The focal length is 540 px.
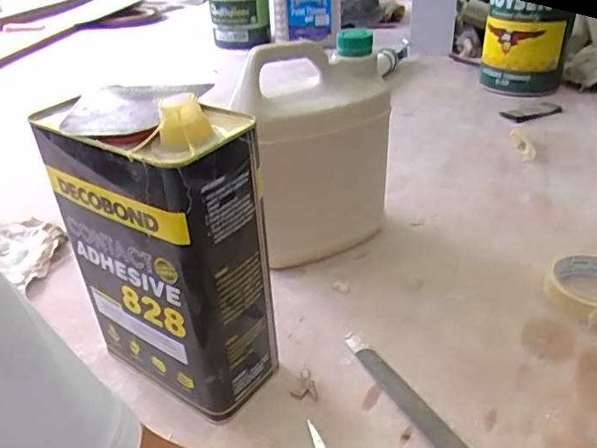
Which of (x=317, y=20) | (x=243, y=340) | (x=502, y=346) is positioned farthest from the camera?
(x=317, y=20)

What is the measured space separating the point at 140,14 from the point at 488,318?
77.14 inches

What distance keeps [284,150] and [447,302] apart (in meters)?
0.241

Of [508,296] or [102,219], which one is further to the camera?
[508,296]

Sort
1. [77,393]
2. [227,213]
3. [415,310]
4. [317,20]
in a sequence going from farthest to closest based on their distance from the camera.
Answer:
[317,20]
[415,310]
[227,213]
[77,393]

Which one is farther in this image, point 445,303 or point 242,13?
point 242,13

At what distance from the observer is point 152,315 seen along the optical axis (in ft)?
1.416

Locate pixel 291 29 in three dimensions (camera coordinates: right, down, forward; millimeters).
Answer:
(-18, -518, 1438)

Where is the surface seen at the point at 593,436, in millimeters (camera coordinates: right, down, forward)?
(238, 171, 436)

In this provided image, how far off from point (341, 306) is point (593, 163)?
1.840 ft

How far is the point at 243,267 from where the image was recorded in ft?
1.304

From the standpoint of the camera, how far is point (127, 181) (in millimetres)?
364

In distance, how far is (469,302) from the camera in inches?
22.76

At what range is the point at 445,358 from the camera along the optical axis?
20.32 inches

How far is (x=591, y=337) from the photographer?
52.9cm

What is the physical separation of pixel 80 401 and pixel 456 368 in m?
0.356

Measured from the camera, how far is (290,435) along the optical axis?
0.446m

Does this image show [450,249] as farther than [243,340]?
Yes

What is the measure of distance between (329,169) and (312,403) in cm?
25.6

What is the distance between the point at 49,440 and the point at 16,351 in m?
0.044

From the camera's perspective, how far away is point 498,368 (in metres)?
0.494

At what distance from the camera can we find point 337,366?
51.3 centimetres

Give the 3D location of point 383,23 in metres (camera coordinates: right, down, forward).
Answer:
(0.279, -0.657, 1.771)
